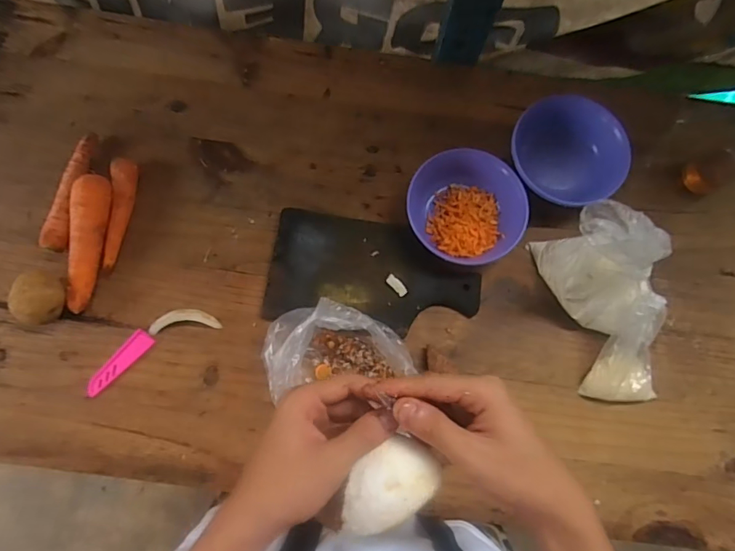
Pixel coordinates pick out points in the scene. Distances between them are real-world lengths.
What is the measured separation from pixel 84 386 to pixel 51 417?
1.81 inches

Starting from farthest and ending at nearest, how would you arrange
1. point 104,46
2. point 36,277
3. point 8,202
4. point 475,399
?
point 104,46
point 8,202
point 36,277
point 475,399

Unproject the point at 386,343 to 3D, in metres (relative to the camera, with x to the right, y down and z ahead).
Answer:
(0.021, 0.075, 0.529)

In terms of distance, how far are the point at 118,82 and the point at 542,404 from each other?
728 mm

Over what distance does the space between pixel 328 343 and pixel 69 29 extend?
1.985 ft

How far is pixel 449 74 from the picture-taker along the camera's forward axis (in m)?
0.724

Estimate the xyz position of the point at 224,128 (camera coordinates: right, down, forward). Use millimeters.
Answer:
(-200, -206, 670)

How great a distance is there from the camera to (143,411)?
1.860 ft

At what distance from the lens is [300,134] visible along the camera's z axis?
2.211 feet

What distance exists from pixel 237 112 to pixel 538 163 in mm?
435

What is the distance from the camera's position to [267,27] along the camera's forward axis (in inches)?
31.38

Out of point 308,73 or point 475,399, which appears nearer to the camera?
point 475,399

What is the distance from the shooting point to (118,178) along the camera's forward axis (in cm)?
61.1

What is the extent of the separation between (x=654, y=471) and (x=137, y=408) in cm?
63.3

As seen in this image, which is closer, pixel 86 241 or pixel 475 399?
pixel 475 399

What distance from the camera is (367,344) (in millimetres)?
595

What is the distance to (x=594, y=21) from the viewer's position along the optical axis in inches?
30.00

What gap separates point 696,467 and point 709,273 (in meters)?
0.264

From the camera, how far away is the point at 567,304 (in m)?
0.597

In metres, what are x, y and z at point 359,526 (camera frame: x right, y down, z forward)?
(-0.005, 0.166, 0.318)

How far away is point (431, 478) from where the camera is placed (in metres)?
0.319

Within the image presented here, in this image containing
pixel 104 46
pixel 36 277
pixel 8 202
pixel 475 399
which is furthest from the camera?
pixel 104 46

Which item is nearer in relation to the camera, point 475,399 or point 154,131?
point 475,399
